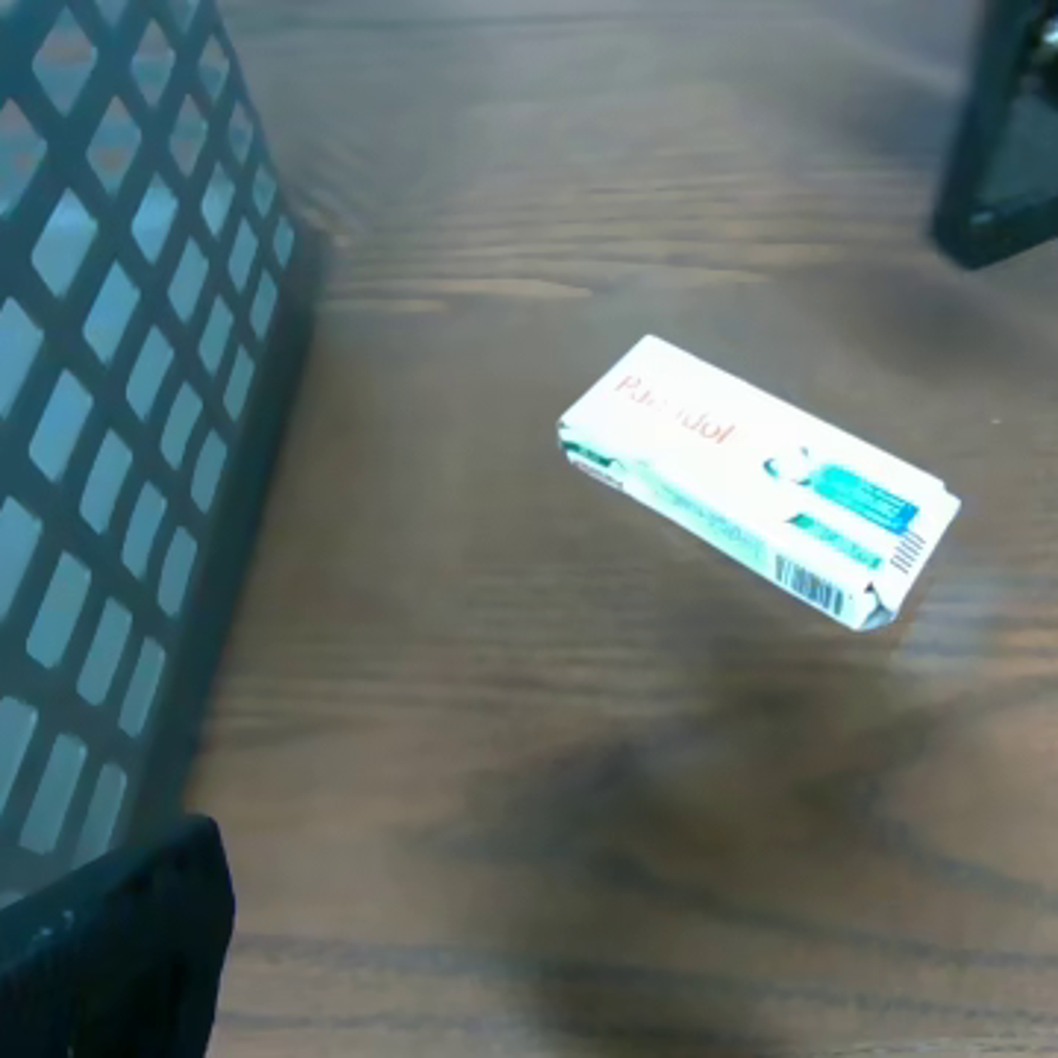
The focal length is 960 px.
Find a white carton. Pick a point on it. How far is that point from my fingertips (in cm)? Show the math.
Where the fingertips would meet: pixel (657, 869), depth: about 9.5 cm
White carton: pixel (821, 512), depth: about 30.1 cm
Forward = object depth - fingertip depth = 30.1 - 9.5 = 20.6 cm
Right of the fingertips: about 4.9 cm
Down from the fingertips: about -4.0 cm
Straight-line distance = sqrt(forward^2 + right^2 + down^2) = sqrt(20.6^2 + 4.9^2 + (-4.0)^2) = 21.5 cm
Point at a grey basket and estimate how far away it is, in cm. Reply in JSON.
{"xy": [19, 254], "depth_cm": 20.4}
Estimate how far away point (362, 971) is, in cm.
26.6
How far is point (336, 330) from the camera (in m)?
0.398
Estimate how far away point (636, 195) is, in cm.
42.6
